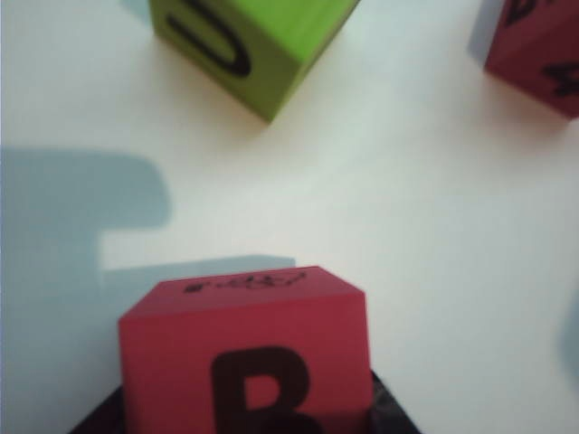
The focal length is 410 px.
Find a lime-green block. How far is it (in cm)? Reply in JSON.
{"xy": [258, 45], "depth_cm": 10.7}
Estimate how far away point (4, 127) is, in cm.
13.0
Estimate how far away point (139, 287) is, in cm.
13.7
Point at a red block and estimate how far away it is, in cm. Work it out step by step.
Location: (260, 352)
Edge pixels: (121, 350), (367, 350)
Span in pixels = 367 − 121 = 246 px
Real span ≈ 5.0 cm
Depth = focal length × real span ÷ span in pixels = 410 × 5.0 ÷ 246 = 8.3 cm
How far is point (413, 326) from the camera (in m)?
0.160
